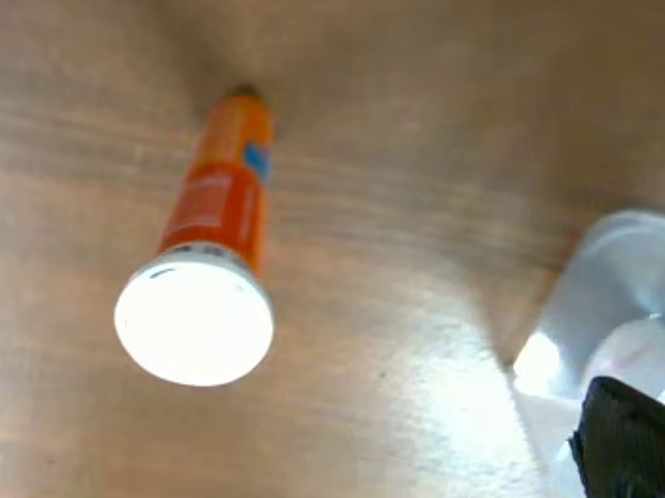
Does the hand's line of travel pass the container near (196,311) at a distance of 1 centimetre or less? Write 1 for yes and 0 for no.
0
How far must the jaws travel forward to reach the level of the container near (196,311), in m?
0.040
